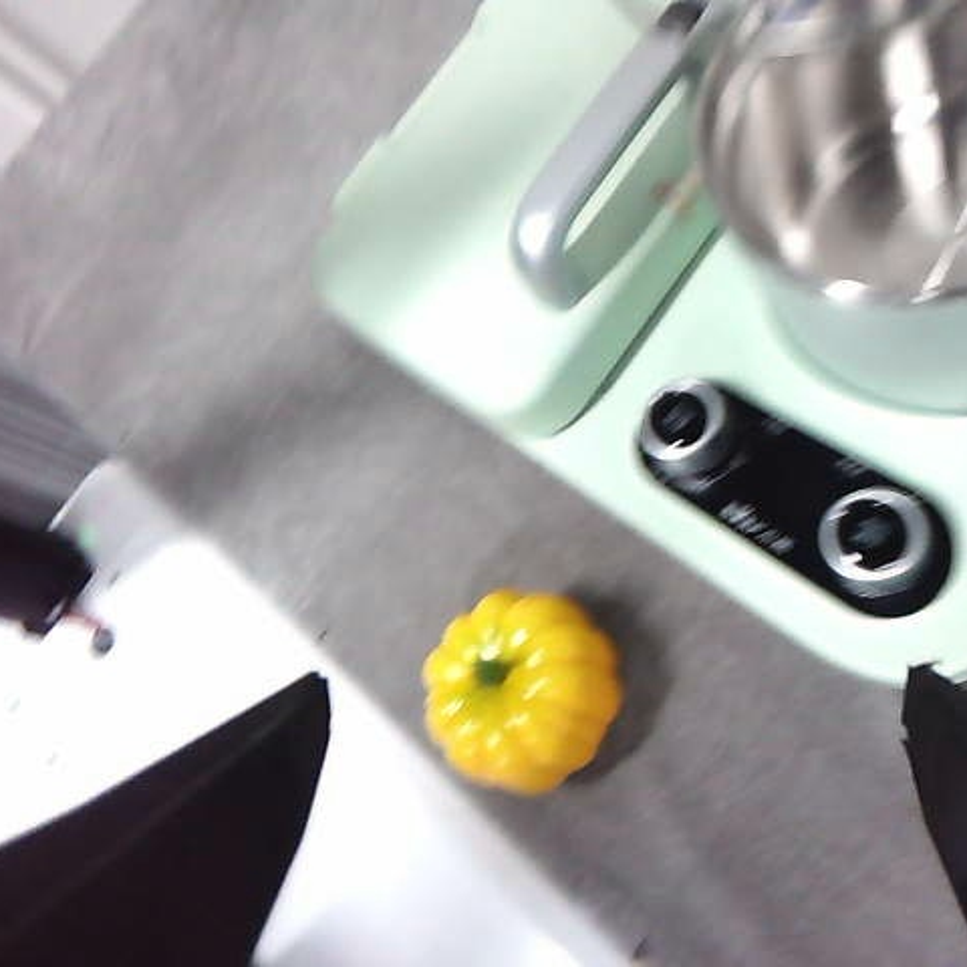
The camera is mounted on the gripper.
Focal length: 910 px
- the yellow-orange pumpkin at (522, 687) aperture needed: 8 cm.
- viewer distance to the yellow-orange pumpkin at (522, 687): 36 cm.
